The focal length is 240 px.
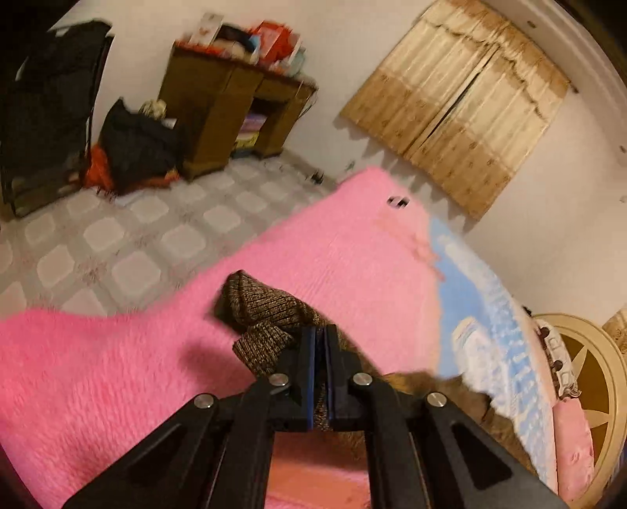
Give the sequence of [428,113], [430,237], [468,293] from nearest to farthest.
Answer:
[468,293] < [430,237] < [428,113]

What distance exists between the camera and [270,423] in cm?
5.7

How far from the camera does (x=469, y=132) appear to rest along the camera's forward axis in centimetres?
137.7

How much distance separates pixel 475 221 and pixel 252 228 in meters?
1.823

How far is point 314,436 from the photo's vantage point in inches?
7.23

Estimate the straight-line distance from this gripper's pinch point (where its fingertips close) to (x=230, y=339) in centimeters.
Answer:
12.4

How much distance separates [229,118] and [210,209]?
53.7cm

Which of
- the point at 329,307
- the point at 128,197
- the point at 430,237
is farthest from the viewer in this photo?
the point at 128,197

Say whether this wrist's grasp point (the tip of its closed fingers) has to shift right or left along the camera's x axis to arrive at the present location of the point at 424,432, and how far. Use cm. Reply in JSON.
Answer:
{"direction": "right", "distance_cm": 3.1}

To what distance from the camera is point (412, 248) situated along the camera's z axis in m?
0.621

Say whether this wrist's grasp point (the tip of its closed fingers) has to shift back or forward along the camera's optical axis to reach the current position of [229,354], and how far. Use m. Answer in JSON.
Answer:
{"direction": "forward", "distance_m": 0.076}

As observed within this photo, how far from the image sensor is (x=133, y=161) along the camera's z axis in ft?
2.824

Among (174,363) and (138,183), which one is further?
(138,183)

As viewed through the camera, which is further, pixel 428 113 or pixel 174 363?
pixel 428 113

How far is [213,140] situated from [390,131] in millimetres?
1300

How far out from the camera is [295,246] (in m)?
0.364

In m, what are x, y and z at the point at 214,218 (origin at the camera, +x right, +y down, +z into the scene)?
(-0.532, -0.270, 1.179)

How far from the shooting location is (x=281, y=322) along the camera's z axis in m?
0.129

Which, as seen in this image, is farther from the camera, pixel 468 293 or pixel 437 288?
pixel 468 293

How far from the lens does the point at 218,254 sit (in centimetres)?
105.1

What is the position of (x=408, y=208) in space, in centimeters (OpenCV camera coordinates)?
(37.2, -24.4, 89.7)

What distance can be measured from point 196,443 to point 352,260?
1.257 feet

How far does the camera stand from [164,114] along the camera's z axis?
0.990m

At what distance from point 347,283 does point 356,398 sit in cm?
29.6

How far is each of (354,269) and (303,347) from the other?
31.1cm

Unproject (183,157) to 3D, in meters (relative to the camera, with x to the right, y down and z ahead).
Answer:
(-0.757, -0.647, 1.137)

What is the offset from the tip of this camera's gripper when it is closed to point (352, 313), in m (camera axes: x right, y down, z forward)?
(0.051, 0.025, 0.192)
